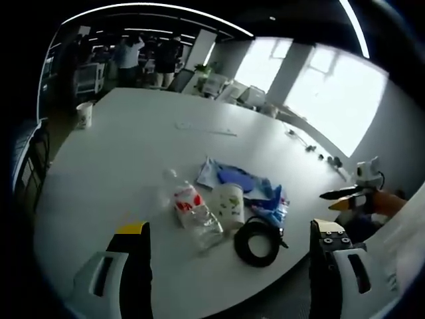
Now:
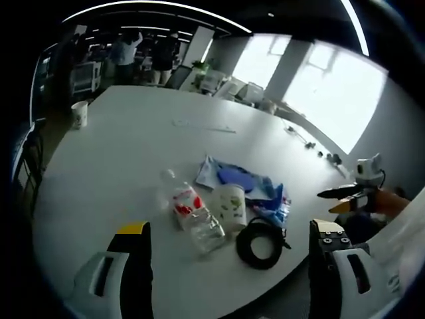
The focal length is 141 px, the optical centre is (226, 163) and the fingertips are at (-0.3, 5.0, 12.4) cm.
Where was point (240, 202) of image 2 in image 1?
[238, 201]
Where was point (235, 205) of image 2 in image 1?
[233, 203]
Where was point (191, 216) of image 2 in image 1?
[191, 213]
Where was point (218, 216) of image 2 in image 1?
[217, 213]
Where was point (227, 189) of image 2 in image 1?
[226, 188]
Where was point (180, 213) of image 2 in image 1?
[181, 210]
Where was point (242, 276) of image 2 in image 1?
[239, 273]
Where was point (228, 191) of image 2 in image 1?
[227, 191]
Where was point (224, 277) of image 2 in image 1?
[222, 273]
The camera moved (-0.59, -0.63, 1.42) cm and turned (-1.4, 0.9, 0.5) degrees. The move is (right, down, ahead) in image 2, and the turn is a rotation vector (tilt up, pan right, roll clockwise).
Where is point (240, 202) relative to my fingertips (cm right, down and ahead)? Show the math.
Same point in image 1: (238, 201)
Lens distortion: small
Corrected for the turn = (238, 201) rotated by (1.4, -0.9, -0.5) degrees = (236, 197)
Shift in y = 197 - 202 = -5 px, too small to triangulate
Estimated depth ≈ 25.9 cm
Right of the camera = (x - centre x) · depth / focal length = (240 - 226) · 25.9 / 141 = 2.6 cm
Down from the camera = (y - centre y) · depth / focal length = (202 - 163) · 25.9 / 141 = 7.2 cm
Offset = (right, down, depth) - fingertips = (2.6, 7.2, 25.9) - (-0.3, 5.0, 12.4) = (2.9, 2.2, 13.5) cm
Between the fingers? no
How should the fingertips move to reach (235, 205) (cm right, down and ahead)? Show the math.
Same point in image 1: (233, 203)
Lens distortion: small
Corrected for the turn = (233, 203) rotated by (1.4, -0.9, -0.5) degrees = (231, 199)
Shift in y = 199 - 205 = -6 px, too small to triangulate
Estimated depth ≈ 25.1 cm
Right of the camera = (x - centre x) · depth / focal length = (235 - 226) · 25.1 / 141 = 1.6 cm
Down from the camera = (y - centre y) · depth / focal length = (205 - 163) · 25.1 / 141 = 7.5 cm
Offset = (right, down, depth) - fingertips = (1.6, 7.5, 25.1) - (-0.3, 5.0, 12.4) = (1.9, 2.5, 12.7) cm
Between the fingers? no
